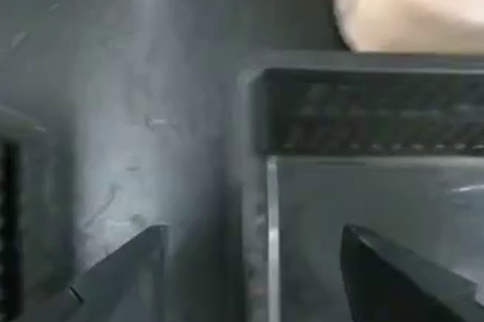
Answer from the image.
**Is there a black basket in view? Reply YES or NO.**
YES

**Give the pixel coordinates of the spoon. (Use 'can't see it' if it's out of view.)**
can't see it

